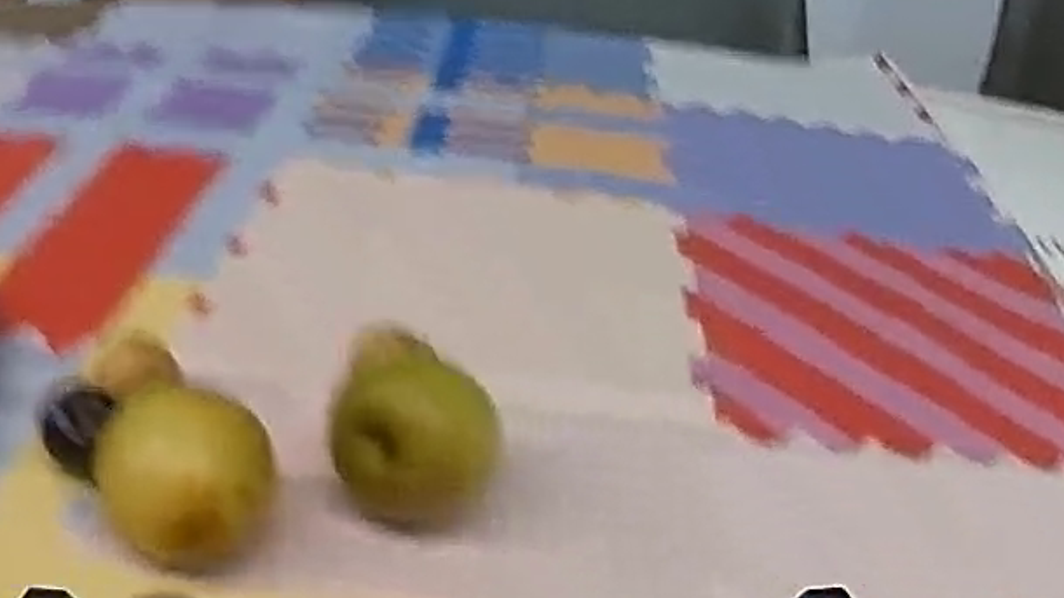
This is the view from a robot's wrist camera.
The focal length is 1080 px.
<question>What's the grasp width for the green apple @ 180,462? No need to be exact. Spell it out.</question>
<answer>Forty-nine millimetres.</answer>
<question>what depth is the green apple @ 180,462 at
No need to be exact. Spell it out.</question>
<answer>Two hundred sixty-seven millimetres.</answer>
